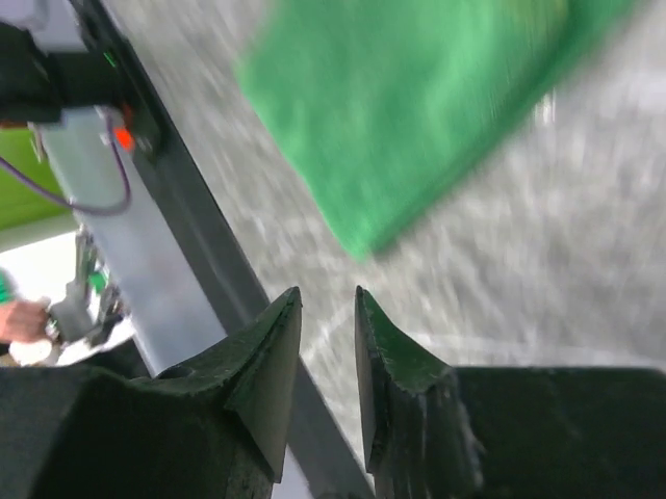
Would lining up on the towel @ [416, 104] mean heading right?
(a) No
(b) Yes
b
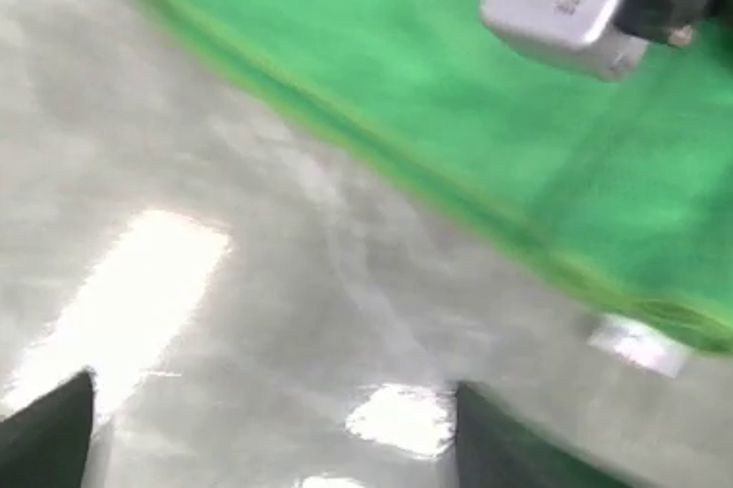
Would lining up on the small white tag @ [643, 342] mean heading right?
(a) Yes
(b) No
a
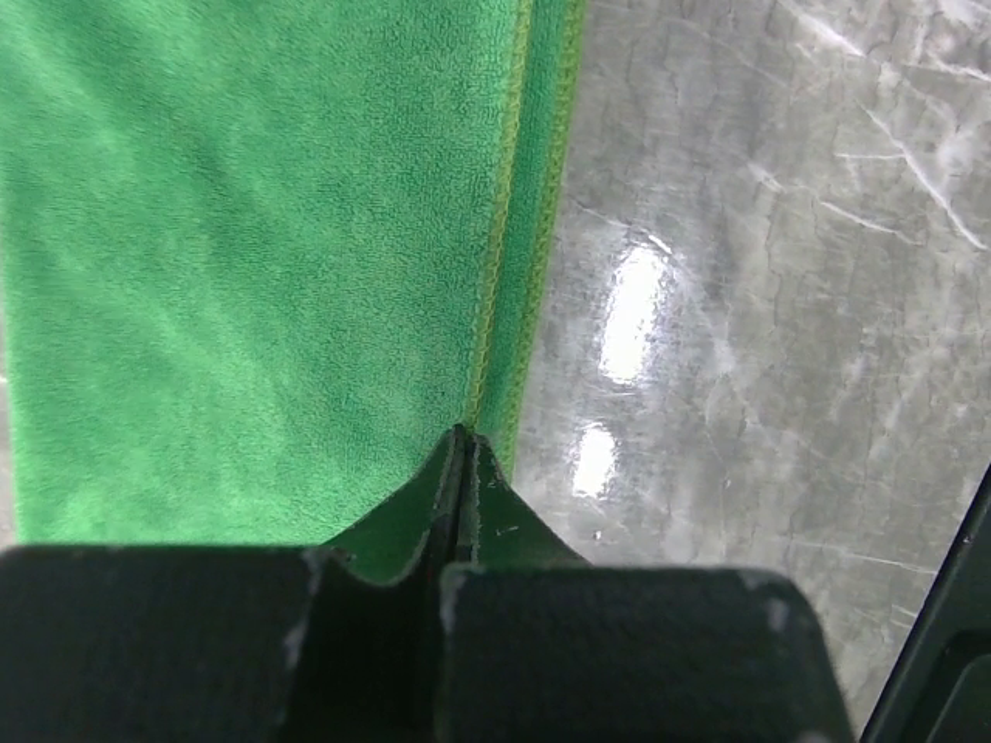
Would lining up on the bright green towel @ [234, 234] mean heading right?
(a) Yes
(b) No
b
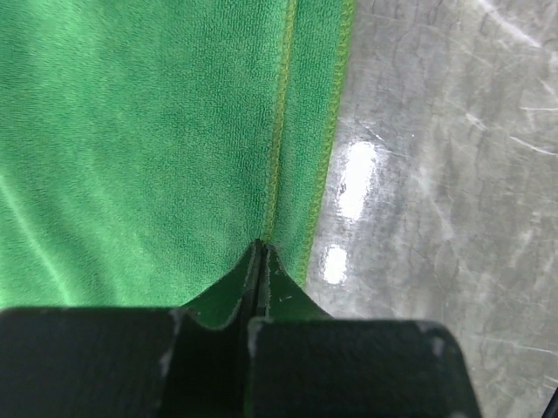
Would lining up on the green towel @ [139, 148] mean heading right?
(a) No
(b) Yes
a
